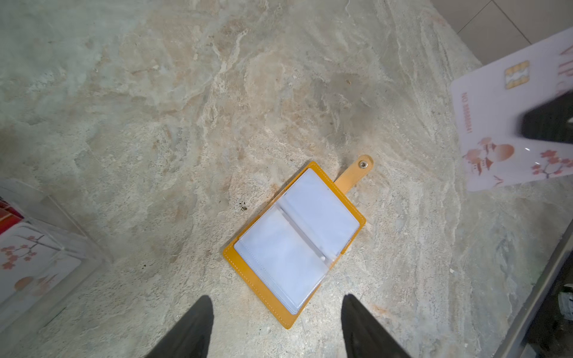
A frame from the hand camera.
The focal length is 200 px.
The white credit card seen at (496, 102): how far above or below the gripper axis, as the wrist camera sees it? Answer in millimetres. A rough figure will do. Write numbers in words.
Up by seventy-eight millimetres
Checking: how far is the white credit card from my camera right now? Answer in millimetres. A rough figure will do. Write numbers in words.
One hundred eighteen millimetres
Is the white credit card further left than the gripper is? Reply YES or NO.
NO
